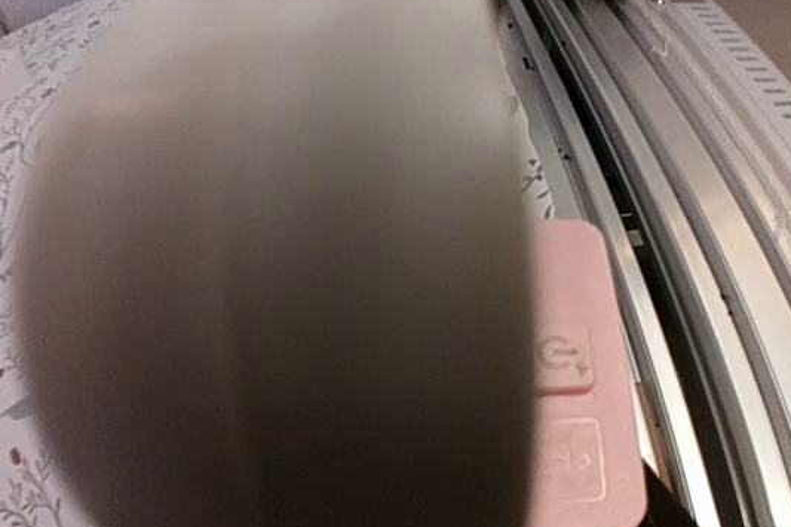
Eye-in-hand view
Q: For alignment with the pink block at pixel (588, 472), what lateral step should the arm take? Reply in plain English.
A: In the left-right direction, the pink block at pixel (588, 472) is displaced from the claw by 2.0cm to the right.
